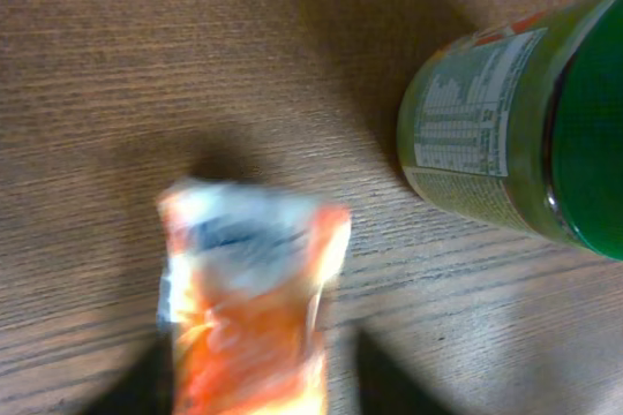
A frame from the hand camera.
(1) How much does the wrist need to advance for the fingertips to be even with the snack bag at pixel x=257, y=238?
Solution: 0.020 m
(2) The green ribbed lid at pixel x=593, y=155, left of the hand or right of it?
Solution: right
